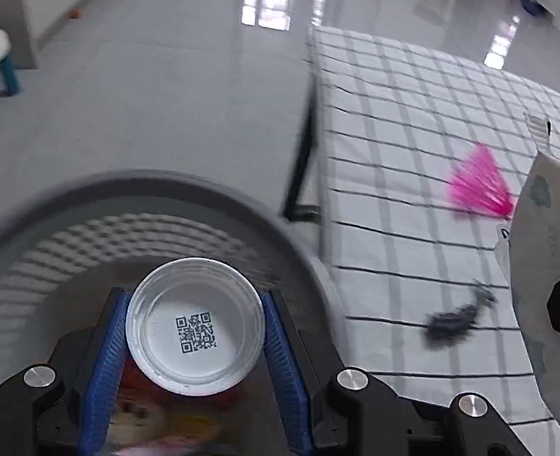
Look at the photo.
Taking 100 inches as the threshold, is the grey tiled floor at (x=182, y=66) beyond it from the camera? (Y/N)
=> N
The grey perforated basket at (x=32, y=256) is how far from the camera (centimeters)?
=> 27.4
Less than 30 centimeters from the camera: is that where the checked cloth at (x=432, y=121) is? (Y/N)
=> N
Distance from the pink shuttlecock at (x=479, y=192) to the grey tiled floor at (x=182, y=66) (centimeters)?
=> 111.8
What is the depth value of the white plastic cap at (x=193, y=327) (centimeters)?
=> 12.1
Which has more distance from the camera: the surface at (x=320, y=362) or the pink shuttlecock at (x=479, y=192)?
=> pink shuttlecock at (x=479, y=192)
